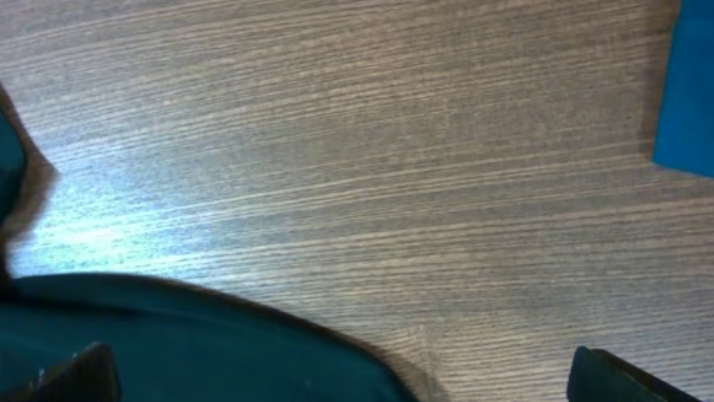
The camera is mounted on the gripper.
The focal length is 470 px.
Pixel (87, 261) has a depth from the camera of twenty-four centimetres.
Relative to the camera, pixel (35, 163) sits at a depth of twenty-five centimetres.
The range from the camera to pixel (600, 285) is twenty centimetres.
Pixel (550, 362) and pixel (50, 360) differ in depth, and the closer of them is pixel (550, 362).
Relative to the camera, pixel (177, 286) sits at a depth of twenty-three centimetres.
The depth at pixel (650, 5) is twenty-one centimetres.
